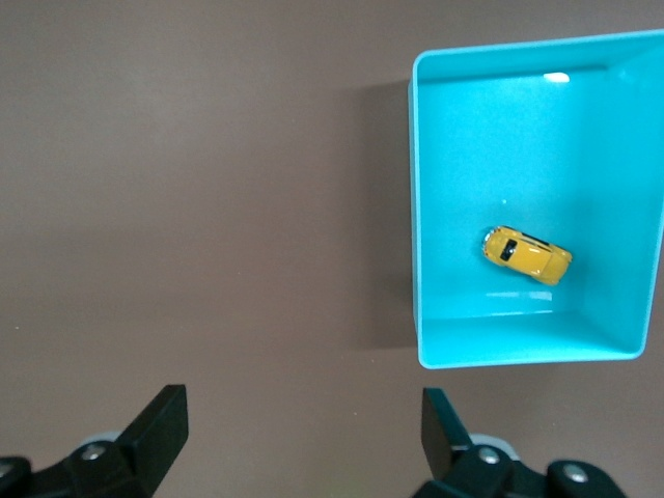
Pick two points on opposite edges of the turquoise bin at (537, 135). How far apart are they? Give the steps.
Real span ≈ 31.7 cm
Edge pixels: (535, 41), (543, 361)
Span in the image = √((543 - 535)² + (361 - 41)²) = 320 px
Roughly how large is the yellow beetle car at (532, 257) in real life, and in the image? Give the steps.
Real span ≈ 10.2 cm
Edge pixels: (484, 238), (565, 270)
Span in the image = √((565 - 484)² + (270 - 238)²) = 87 px
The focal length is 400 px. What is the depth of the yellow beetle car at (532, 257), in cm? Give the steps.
Depth = focal length × real span / span in the image = 400 × 10.2 / 87 = 46.9 cm
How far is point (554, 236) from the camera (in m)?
0.499
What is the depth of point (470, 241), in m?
0.505
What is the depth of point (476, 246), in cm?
50.7
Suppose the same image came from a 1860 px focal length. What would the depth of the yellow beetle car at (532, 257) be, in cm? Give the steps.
Depth = focal length × real span / span in the image = 1860 × 10.2 / 87 = 218.1 cm
